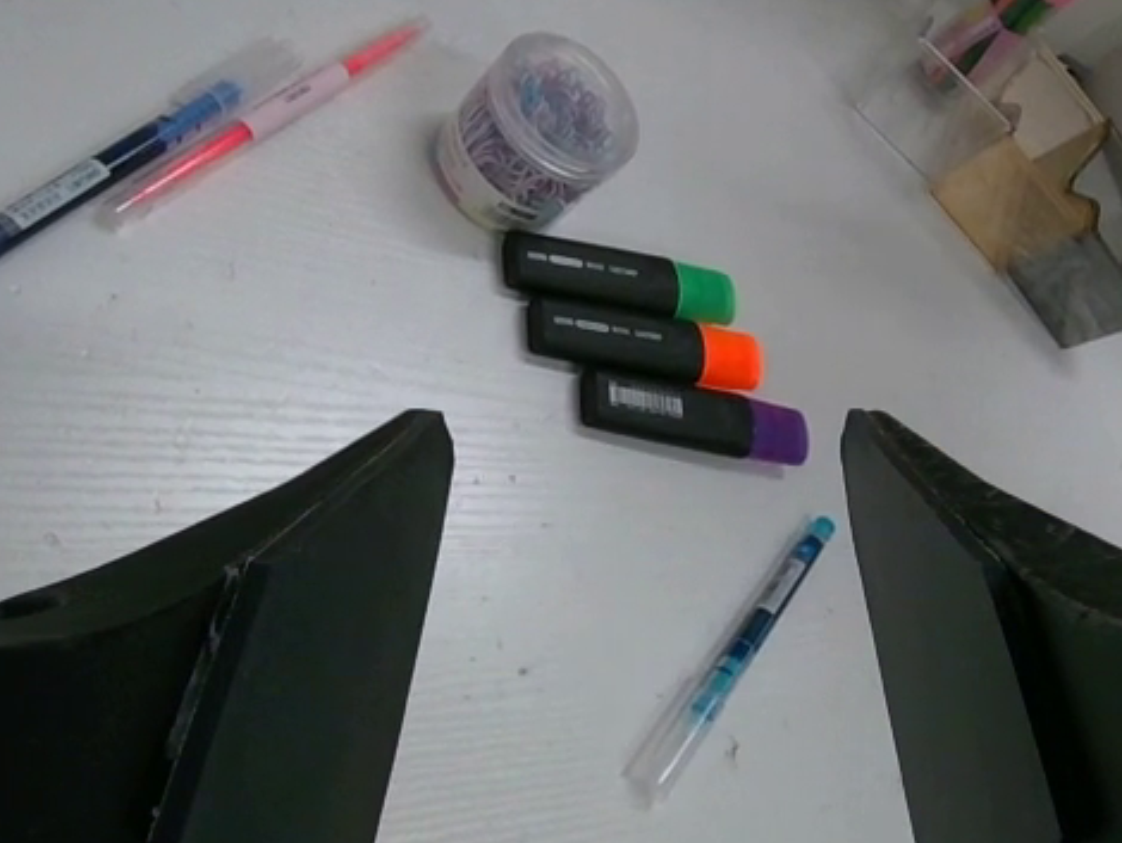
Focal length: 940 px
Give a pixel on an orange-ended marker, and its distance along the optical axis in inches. 638,340, 14.2 inches
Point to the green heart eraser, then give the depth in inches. This image doesn't seem to have a green heart eraser in it.
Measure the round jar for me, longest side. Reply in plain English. That's around 3.1 inches.
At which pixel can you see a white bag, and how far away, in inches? I don't see the white bag anywhere in the frame.
